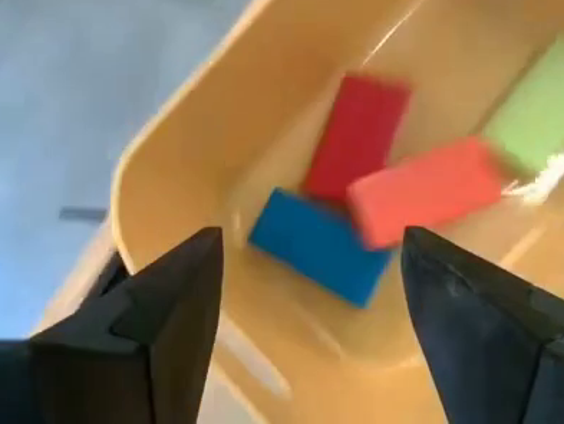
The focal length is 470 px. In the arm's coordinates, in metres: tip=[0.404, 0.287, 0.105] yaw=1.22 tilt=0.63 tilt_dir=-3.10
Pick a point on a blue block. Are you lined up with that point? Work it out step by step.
Blue block: at (317, 245)
Where the gripper would land if it went straight down: (358, 261)
Offset right in the picture ≈ -0.017 m
Offset up in the picture ≈ 0.008 m
Picture right, in the arm's axes = (cos(yaw), sin(yaw)) = (cos(1.22), sin(1.22)) = (0.344, 0.939)
Picture up, in the arm's axes = (-sin(yaw), cos(yaw)) = (-0.939, 0.344)
Move = offset right × picture right + offset up × picture up = -0.017 × (0.344, 0.939) + 0.008 × (-0.939, 0.344) = (-0.013, -0.013) m
New position = tip + move = (0.404, 0.287) + (-0.013, -0.013) = (0.391, 0.274) m
Length of the move = √((-0.013)² + (-0.013)²) = 0.018 m
Lined up (within 0.02 m)? 0.018 < 0.02, so yes
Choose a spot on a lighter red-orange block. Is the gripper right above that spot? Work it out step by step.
Lighter red-orange block: at (429, 189)
Where the gripper would land if it went straight down: (358, 261)
Offset right in the picture ≈ 0.031 m
Offset up in the picture ≈ 0.028 m
Picture right, in the arm's axes = (cos(yaw), sin(yaw)) = (cos(1.22), sin(1.22)) = (0.344, 0.939)
Picture up, in the arm's axes = (-sin(yaw), cos(yaw)) = (-0.939, 0.344)
Move = offset right × picture right + offset up × picture up = 0.031 × (0.344, 0.939) + 0.028 × (-0.939, 0.344) = (-0.016, 0.039) m
New position = tip + move = (0.404, 0.287) + (-0.016, 0.039) = (0.388, 0.326) m
Length of the move = √((-0.016)² + 0.039²) = 0.042 m
Lined up (within 0.02 m)? 0.042 ≥ 0.02, so no
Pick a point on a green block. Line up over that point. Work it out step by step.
Green block: at (556, 99)
Where the gripper would land if it went straight down: (358, 261)
Offset right in the picture ≈ 0.083 m
Offset up in the picture ≈ 0.063 m
Picture right, in the arm's axes = (cos(yaw), sin(yaw)) = (cos(1.22), sin(1.22)) = (0.344, 0.939)
Picture up, in the arm's axes = (-sin(yaw), cos(yaw)) = (-0.939, 0.344)
Move = offset right × picture right + offset up × picture up = 0.083 × (0.344, 0.939) + 0.063 × (-0.939, 0.344) = (-0.031, 0.100) m
New position = tip + move = (0.404, 0.287) + (-0.031, 0.100) = (0.373, 0.387) m
Length of the move = √((-0.031)² + 0.100²) = 0.105 m
Lined up to begin with (within 0.02 m)? 0.105 ≥ 0.02, so no
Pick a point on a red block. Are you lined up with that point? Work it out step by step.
Red block: at (358, 134)
Where the gripper would land if it went straight down: (358, 261)
Offset right in the picture ≈ 0.002 m
Offset up in the picture ≈ 0.055 m
Picture right, in the arm's axes = (cos(yaw), sin(yaw)) = (cos(1.22), sin(1.22)) = (0.344, 0.939)
Picture up, in the arm's axes = (-sin(yaw), cos(yaw)) = (-0.939, 0.344)
Move = offset right × picture right + offset up × picture up = 0.002 × (0.344, 0.939) + 0.055 × (-0.939, 0.344) = (-0.051, 0.021) m
New position = tip + move = (0.404, 0.287) + (-0.051, 0.021) = (0.353, 0.308) m
Length of the move = √((-0.051)² + 0.021²) = 0.055 m
Lined up (within 0.02 m)? 0.055 ≥ 0.02, so no
